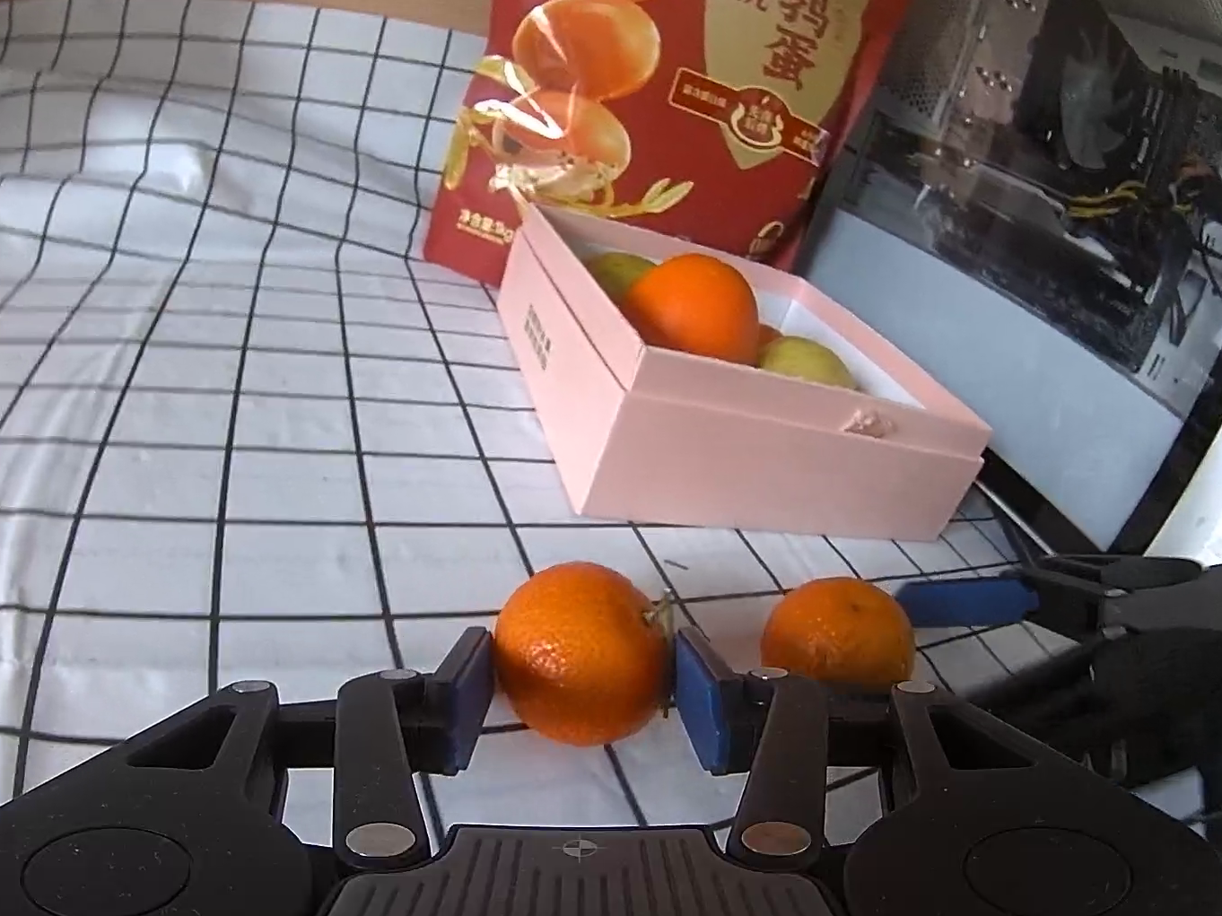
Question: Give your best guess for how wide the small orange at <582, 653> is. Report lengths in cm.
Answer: 3.5

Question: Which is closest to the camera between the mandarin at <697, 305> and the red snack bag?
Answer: mandarin

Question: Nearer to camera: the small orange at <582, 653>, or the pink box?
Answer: small orange

